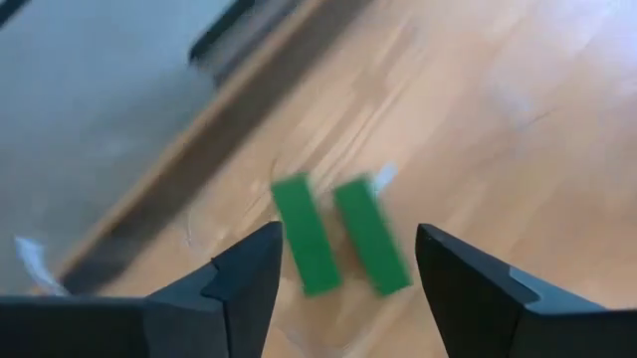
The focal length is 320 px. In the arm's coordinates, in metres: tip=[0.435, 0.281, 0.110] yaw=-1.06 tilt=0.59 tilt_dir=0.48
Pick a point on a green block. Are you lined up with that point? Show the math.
Green block: pixel (319, 272)
Spot straight below the gripper: (335, 249)
Gap right in the image ≈ -0.011 m
Gap up in the image ≈ -0.015 m
Image right, in the arm's axes = (cos(yaw), sin(yaw)) = (cos(-1.06), sin(-1.06)) = (0.489, -0.872)
Image up, in the arm's axes = (-sin(yaw), cos(yaw)) = (0.872, 0.489)
Move = gap right * image right + gap up * image up = -0.011 * (0.489, -0.872) + (-0.015) * (0.872, 0.489) = (-0.018, 0.002) m
Target = tip + move = (0.435, 0.281) + (-0.018, 0.002) = (0.417, 0.283) m
Distance to move = sqrt((-0.018)^2 + 0.002^2) = 0.018 m
Lined up (within 0.02 m)? 0.018 < 0.02, so yes
